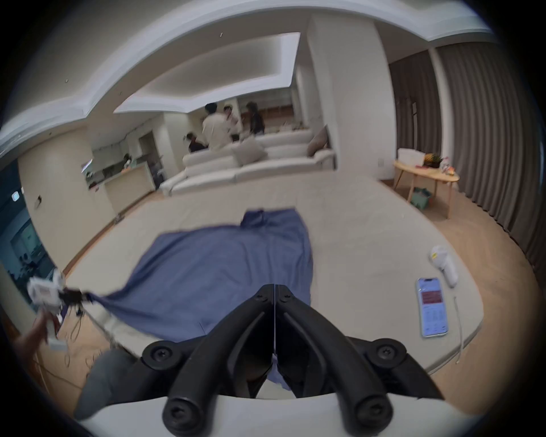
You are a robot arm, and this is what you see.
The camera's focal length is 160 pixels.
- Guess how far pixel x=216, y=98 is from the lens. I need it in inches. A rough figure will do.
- 176in
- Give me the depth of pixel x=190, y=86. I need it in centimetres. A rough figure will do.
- 300cm
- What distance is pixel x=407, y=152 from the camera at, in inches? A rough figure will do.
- 47in
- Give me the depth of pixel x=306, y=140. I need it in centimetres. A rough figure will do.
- 229cm
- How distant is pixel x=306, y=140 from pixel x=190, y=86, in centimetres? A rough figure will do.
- 366cm
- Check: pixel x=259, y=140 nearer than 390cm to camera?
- Yes
